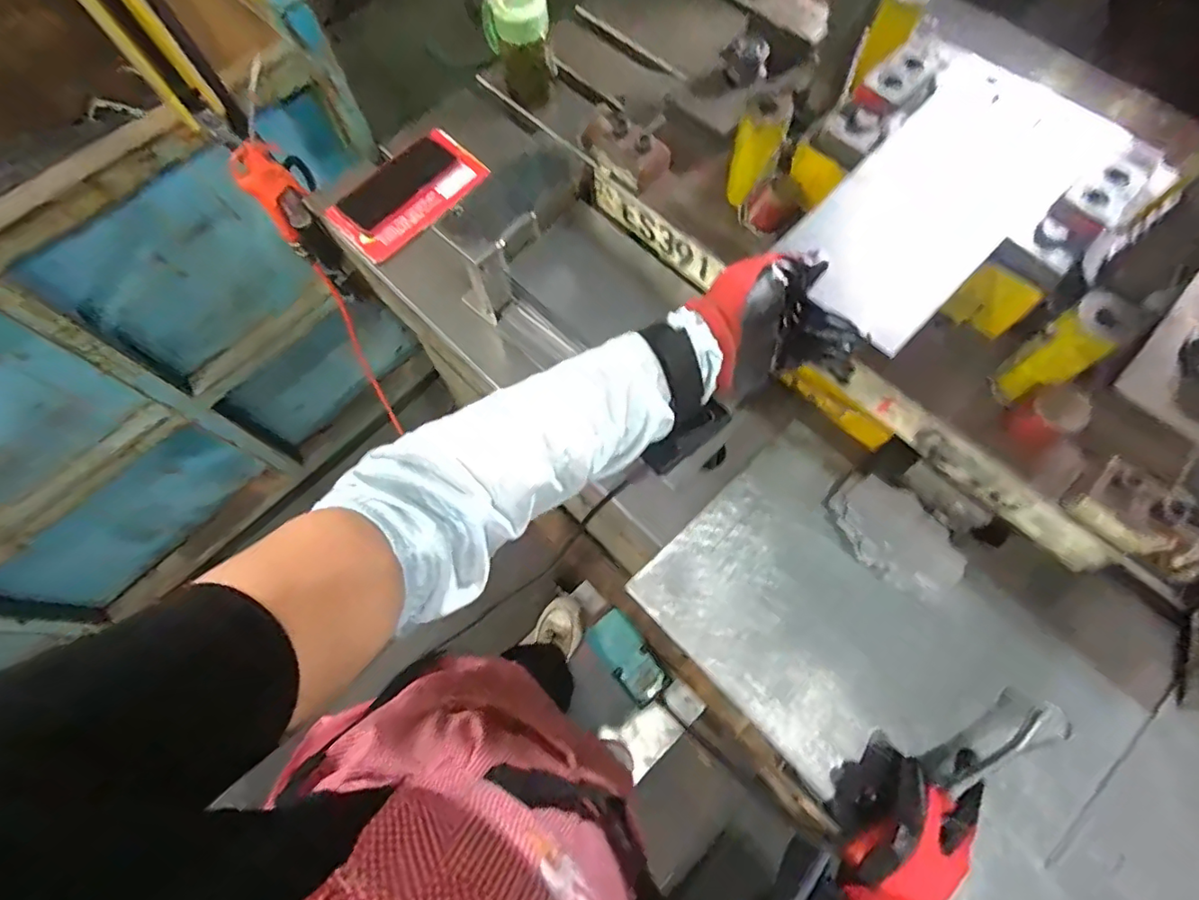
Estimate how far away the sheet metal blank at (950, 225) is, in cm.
45.2
